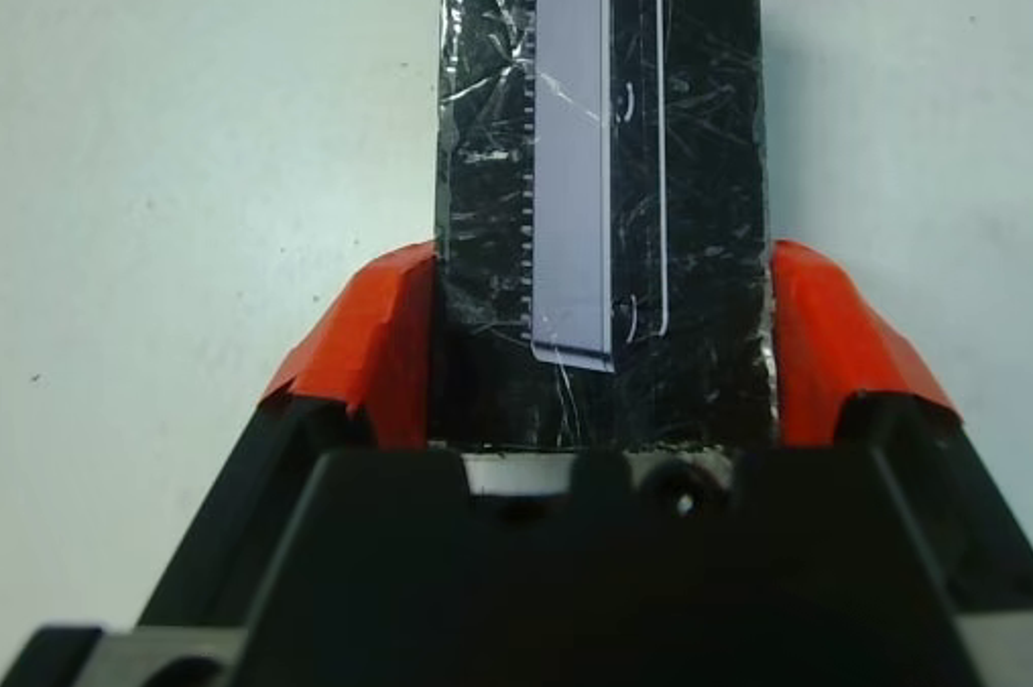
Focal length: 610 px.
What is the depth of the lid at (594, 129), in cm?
11.0
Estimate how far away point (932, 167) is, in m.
0.130
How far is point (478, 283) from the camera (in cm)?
10.9
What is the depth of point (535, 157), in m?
0.110
